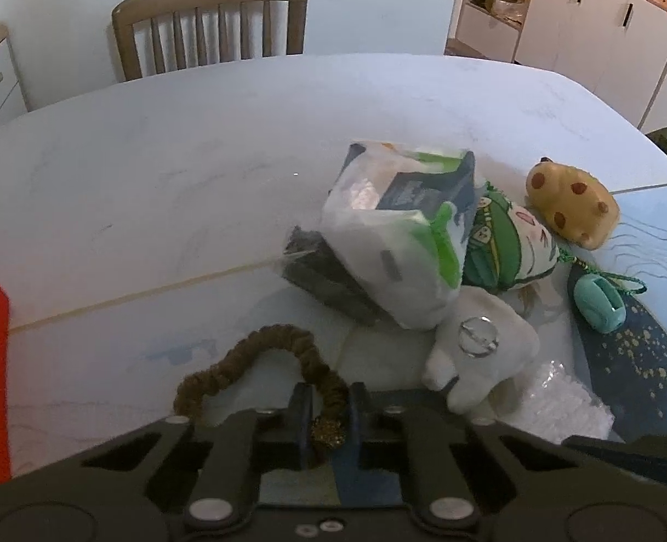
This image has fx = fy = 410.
far object the chair at [210, 22] vs the worktop at [149, 186] - The chair.
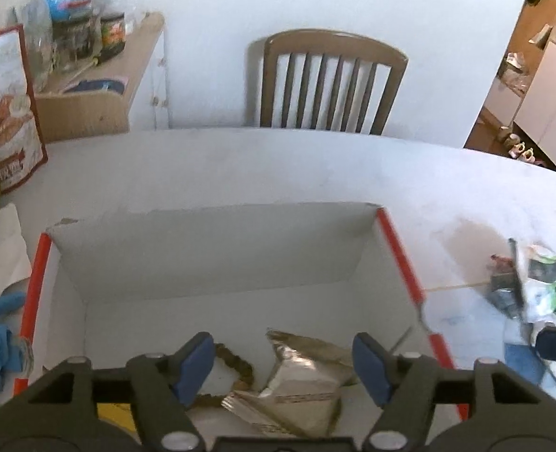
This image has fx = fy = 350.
far object the red-edged cardboard box at [221, 274] vs the point at [472, 139] - The point at [472, 139].
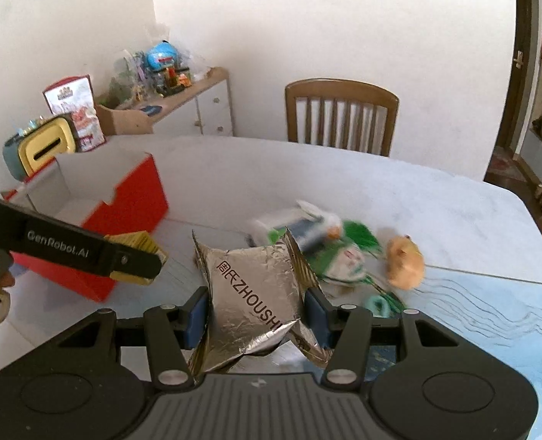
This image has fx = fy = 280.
far object the crinkled silver foil pouch at [251, 295] vs the open red carton at [122, 206] - The open red carton.
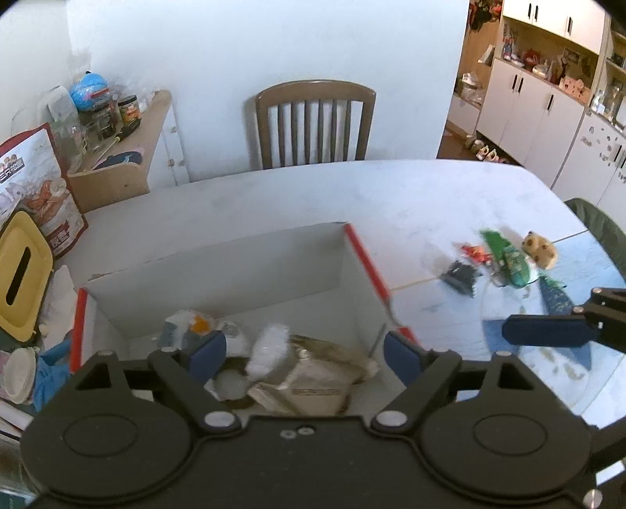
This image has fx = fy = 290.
far object the white plush at [270, 349] vs the brown plush at [540, 250] - The brown plush.
